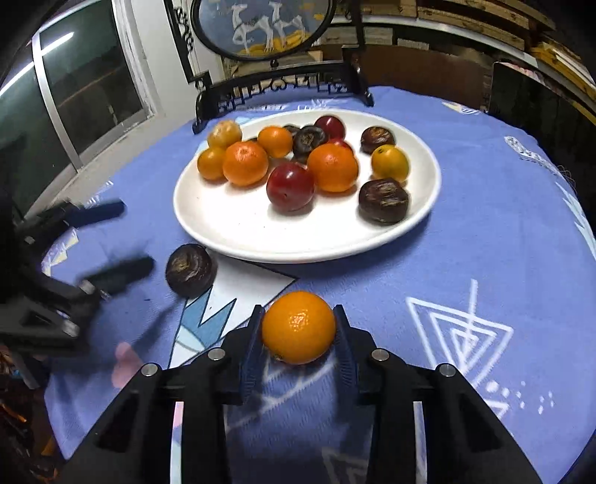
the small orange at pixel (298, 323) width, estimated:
3.6 cm
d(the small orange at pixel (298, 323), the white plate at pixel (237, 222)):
12.2 cm
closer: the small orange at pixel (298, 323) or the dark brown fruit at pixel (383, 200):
The small orange
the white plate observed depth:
19.3 cm
